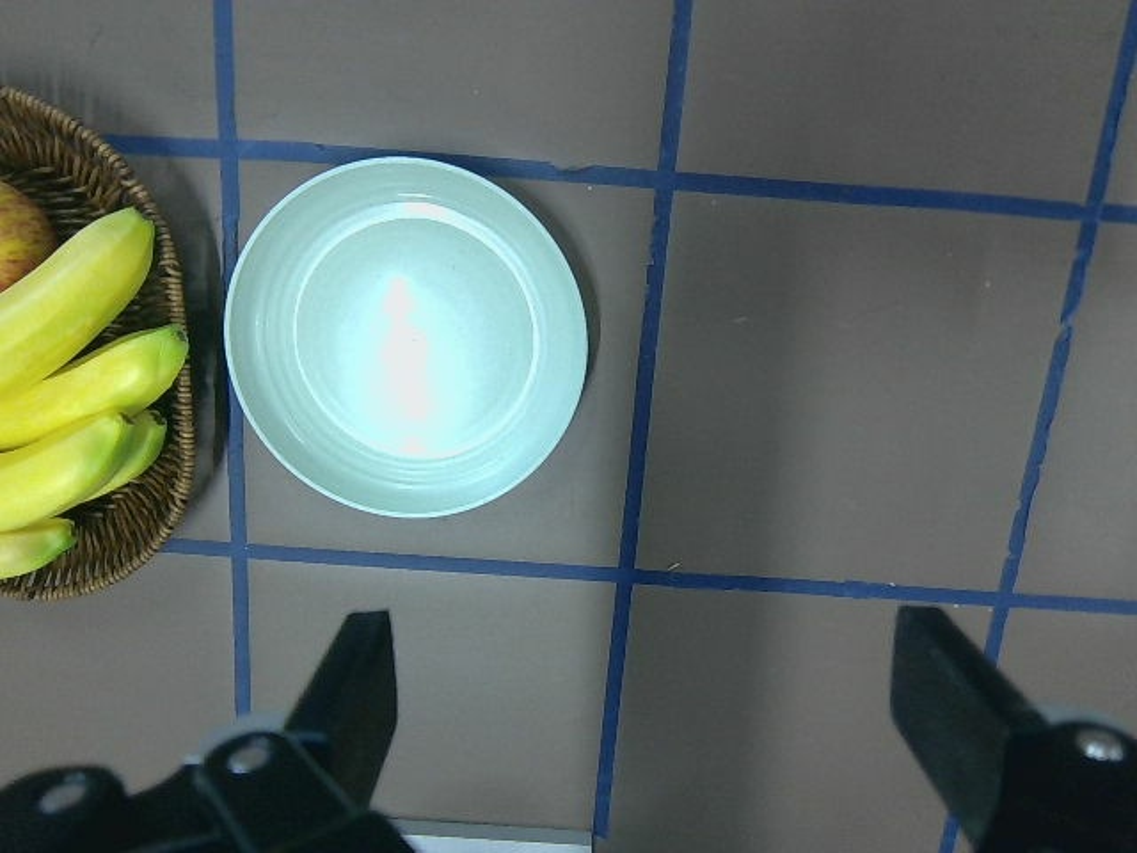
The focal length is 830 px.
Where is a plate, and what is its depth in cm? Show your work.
Position in the image: (409, 336)
Endpoints: (224, 337), (587, 337)
Apparent size = 587 - 224 = 363 px
Physical size ≈ 19.7 cm
Distance = focal length * physical size / apparent size = 830 * 19.7 / 363 = 45.0 cm
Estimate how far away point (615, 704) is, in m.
0.540
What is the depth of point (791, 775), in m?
0.555
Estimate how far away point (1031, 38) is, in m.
0.438
